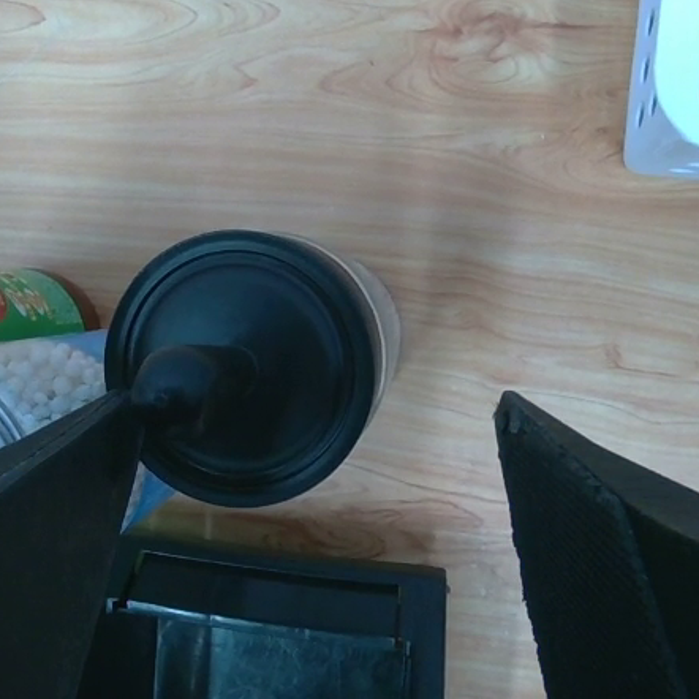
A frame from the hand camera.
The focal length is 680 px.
> In this wrist-cam shot, is the black domed cap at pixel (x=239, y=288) on the left or the right side of the fingers?
Left
> What advance is still needed to bring the fingertips level with the black domed cap?
About 16 millimetres
